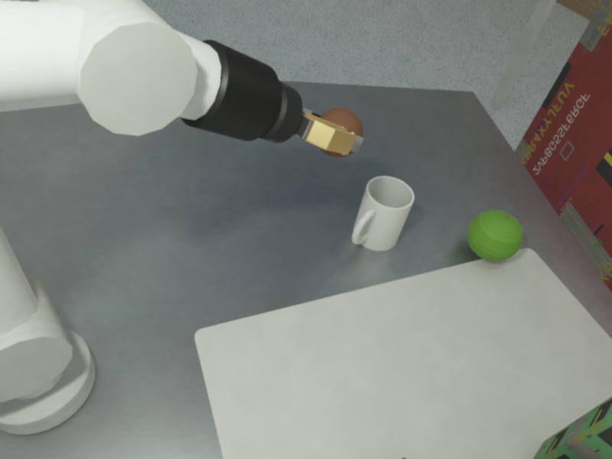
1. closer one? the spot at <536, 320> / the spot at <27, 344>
the spot at <27, 344>
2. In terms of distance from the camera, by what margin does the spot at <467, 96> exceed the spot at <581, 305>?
approx. 383 mm
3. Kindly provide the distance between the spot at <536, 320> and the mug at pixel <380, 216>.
approx. 263 mm
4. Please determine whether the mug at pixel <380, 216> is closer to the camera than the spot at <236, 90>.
no
